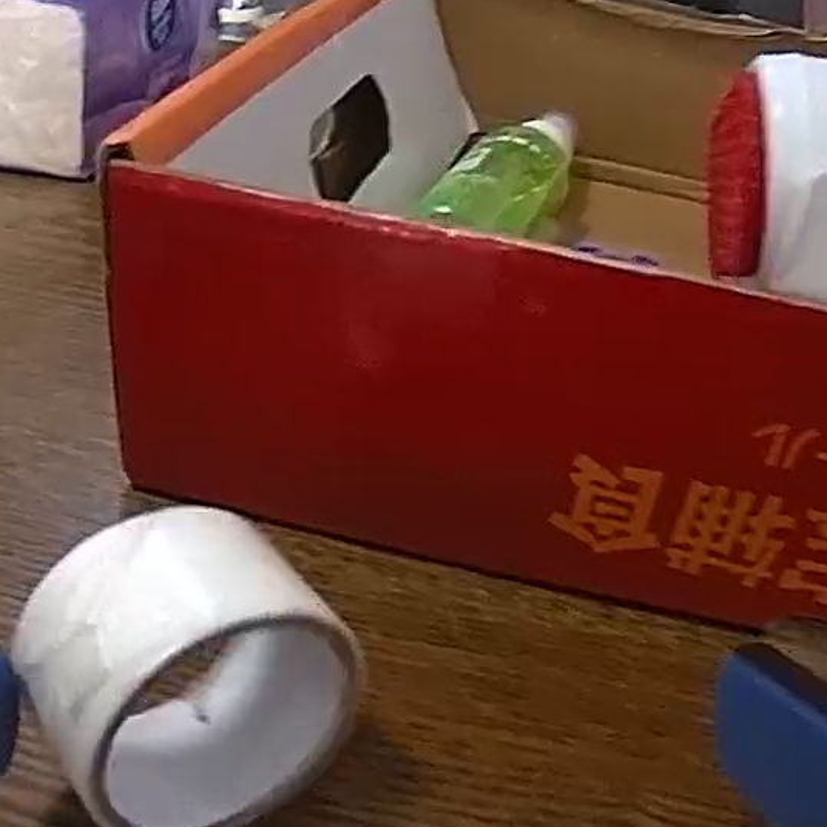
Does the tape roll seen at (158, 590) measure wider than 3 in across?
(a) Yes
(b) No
b
